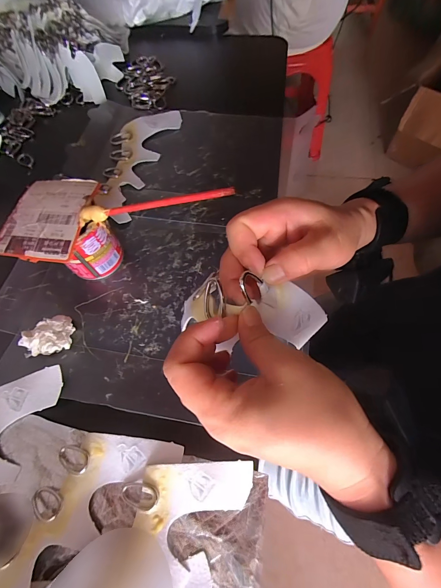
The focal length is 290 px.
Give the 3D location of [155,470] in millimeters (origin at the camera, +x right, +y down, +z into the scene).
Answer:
(-56, 155, 246)

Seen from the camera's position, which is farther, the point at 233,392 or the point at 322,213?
the point at 322,213

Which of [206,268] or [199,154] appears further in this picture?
[199,154]

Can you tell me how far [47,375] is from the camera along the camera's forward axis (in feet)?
0.922

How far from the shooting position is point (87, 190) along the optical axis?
30.5cm

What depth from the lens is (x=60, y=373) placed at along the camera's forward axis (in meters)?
0.282

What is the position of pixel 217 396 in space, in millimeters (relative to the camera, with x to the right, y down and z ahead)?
(-1, 51, 140)

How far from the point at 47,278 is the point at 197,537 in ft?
1.020

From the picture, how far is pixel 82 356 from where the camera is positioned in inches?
11.85

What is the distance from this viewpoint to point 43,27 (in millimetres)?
492

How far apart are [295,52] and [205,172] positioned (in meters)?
1.007

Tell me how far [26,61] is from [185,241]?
42.3cm

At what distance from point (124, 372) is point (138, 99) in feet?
1.409

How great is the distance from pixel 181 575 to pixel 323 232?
280mm

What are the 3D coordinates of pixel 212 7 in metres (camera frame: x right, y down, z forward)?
(-0.015, -0.568, 0.601)

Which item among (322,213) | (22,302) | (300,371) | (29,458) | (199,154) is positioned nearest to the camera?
(300,371)

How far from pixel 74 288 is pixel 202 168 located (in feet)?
0.756

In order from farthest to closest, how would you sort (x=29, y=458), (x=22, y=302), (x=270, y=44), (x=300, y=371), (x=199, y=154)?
1. (x=270, y=44)
2. (x=199, y=154)
3. (x=22, y=302)
4. (x=29, y=458)
5. (x=300, y=371)

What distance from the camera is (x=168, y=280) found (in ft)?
1.099

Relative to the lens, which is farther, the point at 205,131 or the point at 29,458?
the point at 205,131

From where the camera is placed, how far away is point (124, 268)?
0.347m

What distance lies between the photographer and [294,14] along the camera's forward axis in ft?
3.166

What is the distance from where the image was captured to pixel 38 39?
47.3 cm
